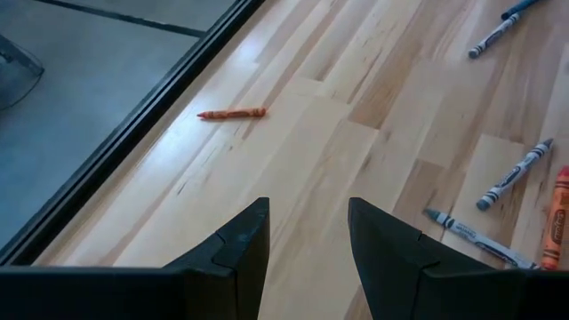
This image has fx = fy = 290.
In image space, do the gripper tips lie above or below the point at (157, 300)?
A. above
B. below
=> A. above
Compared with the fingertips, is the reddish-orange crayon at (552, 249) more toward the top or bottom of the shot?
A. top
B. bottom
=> B. bottom
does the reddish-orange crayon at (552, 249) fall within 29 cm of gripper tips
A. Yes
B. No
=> A. Yes
